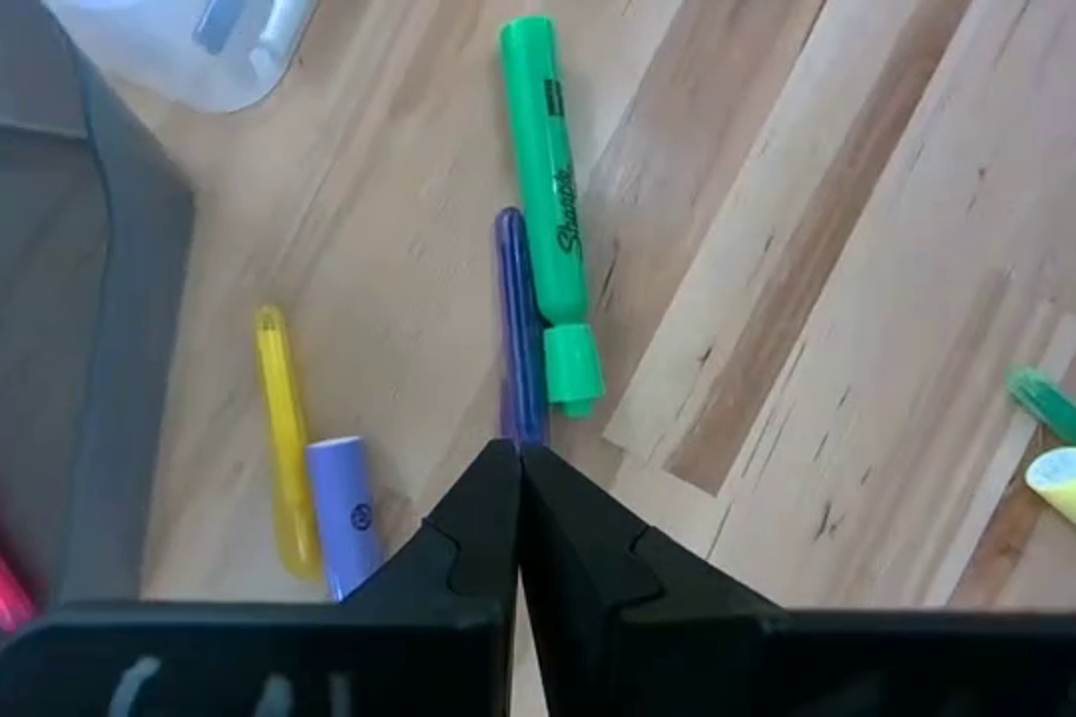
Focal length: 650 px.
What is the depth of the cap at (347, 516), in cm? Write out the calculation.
Physical size ~ 1.8 cm
Edges: (317, 522), (374, 512)
Size in pixels = sqrt((374 - 317)**2 + (522 - 512)**2) = 58 px
Depth = focal length * physical size / size in pixels = 650 * 1.8 / 58 = 20.2 cm
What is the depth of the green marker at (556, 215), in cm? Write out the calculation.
Physical size ~ 1.6 cm
Edges: (526, 220), (577, 213)
Size in pixels = sqrt((577 - 526)**2 + (220 - 213)**2) = 51 px
Depth = focal length * physical size / size in pixels = 650 * 1.6 / 51 = 20.4 cm
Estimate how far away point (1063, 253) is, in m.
0.218
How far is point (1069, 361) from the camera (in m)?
0.218
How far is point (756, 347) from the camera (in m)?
0.216
